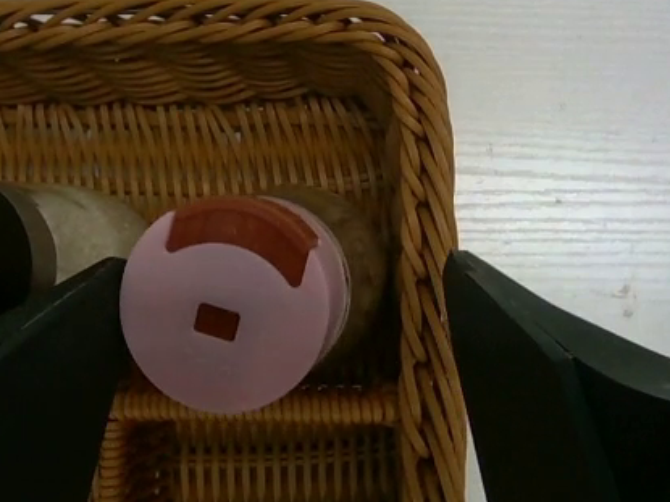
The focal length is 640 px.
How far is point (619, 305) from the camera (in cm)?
23.8
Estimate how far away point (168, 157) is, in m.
0.254
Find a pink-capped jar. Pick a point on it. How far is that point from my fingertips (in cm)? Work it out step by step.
Where the fingertips would meet: pixel (286, 270), depth ≈ 14.9 cm
Pink-capped jar: pixel (233, 304), depth ≈ 13.5 cm
Ahead = object depth - fingertip depth = 13.5 - 14.9 = -1.4 cm
Right of the fingertips ≈ -1.1 cm
Down from the fingertips ≈ 0.5 cm
Distance = √(ahead² + right² + down²) = √((-1.4)² + (-1.1)² + 0.5²) = 1.8 cm
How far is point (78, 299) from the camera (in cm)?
11.7
